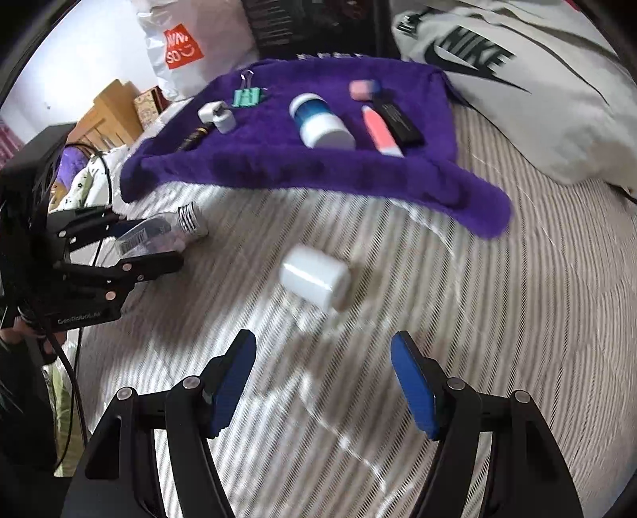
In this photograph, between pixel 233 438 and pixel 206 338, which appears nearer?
pixel 233 438

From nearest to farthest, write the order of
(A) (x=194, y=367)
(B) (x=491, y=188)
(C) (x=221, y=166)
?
(B) (x=491, y=188) → (A) (x=194, y=367) → (C) (x=221, y=166)

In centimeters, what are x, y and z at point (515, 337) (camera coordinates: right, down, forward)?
(12.2, 4.2, 11.6)

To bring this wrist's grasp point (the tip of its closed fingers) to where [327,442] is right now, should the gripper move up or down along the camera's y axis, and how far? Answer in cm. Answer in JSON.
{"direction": "down", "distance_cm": 6.0}

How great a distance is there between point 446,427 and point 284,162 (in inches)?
6.88

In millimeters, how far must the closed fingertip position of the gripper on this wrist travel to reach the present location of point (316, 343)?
12

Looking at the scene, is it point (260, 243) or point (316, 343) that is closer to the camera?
point (316, 343)

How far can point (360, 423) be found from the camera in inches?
4.57

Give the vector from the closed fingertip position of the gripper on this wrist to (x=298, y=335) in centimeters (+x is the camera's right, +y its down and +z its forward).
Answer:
(-1.6, 0.2, 1.3)

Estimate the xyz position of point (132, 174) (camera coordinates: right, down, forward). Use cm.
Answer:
(-22.6, -11.3, 20.6)

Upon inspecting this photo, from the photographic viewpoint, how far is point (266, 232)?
6.96 inches

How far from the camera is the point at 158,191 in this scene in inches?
9.17

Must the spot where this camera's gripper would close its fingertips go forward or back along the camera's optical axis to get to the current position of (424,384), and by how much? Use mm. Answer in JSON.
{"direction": "back", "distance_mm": 56}

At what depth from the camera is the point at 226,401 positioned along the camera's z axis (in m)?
0.073

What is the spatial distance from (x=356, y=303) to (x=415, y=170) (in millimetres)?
90

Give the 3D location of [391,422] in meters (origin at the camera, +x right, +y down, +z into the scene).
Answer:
(0.037, 0.084, 0.113)

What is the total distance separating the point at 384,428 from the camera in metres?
0.112

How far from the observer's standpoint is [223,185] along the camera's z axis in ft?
0.666

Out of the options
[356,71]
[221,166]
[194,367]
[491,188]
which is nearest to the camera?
[491,188]

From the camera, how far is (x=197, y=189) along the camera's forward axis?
0.215 metres

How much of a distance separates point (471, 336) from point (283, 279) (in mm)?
116

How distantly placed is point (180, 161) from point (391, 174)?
194 millimetres

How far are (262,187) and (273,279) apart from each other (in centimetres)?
8.4

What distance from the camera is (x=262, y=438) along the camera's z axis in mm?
119

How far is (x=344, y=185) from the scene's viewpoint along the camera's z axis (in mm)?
167

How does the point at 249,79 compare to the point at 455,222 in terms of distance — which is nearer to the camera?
the point at 455,222

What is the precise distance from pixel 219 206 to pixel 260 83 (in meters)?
0.228
